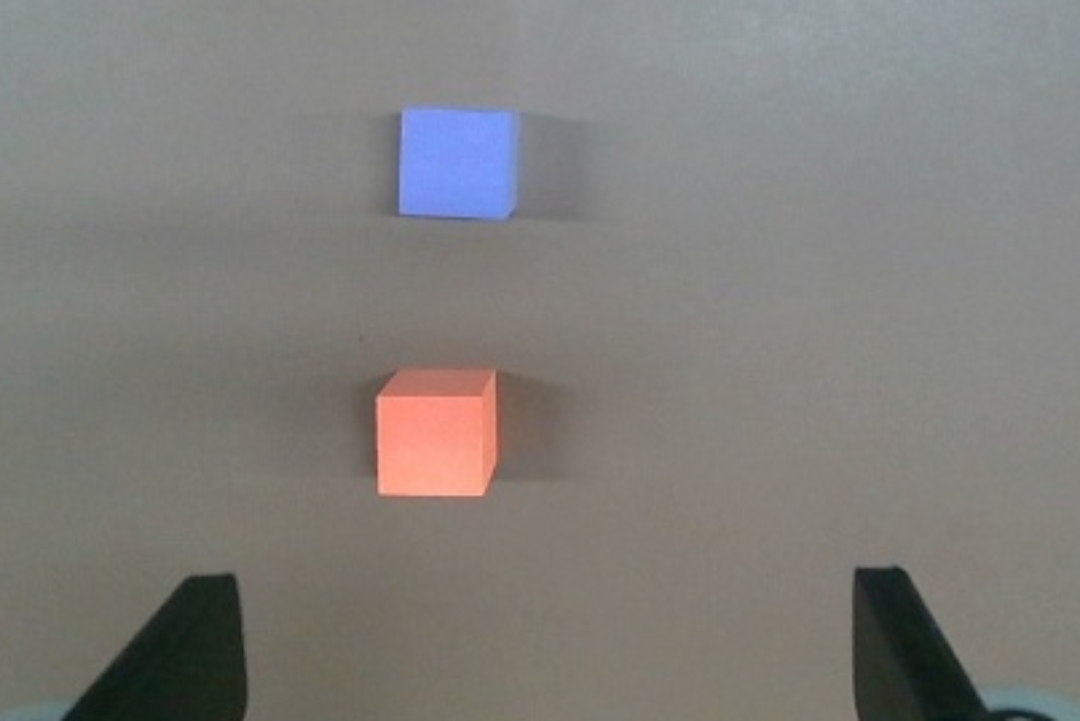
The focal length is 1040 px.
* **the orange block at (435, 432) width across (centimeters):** 7.0
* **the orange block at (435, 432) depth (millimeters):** 600
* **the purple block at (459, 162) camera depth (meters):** 0.579
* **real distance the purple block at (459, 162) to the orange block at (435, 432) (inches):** 6.2
